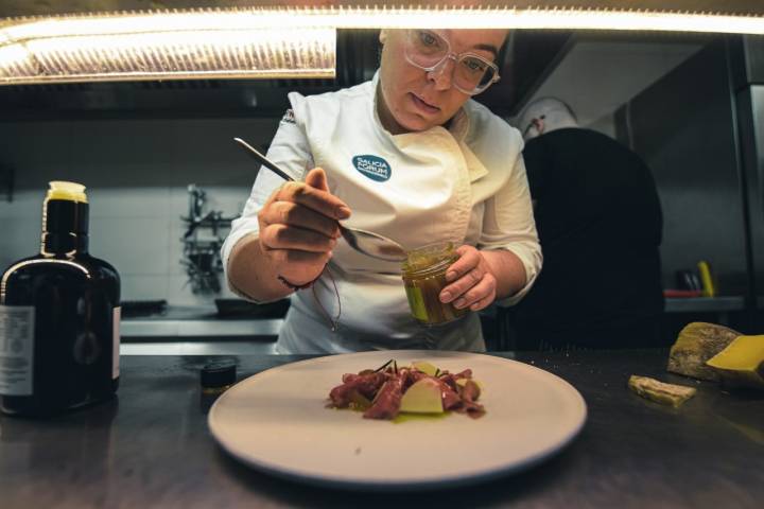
Is distance camera to the glass jar near <430, 283> smaller than 100 centimetres? Reply YES or NO. YES
The round ceramic plate near <394, 449> or the chef near <391, 192>: which one is farther away from the camera? the chef
Find the distance between the eyeglasses near <440, 52> and the camera. [cm] 67.1 centimetres
Distance of point <72, 293> from the lens? [cm] 44.6 centimetres
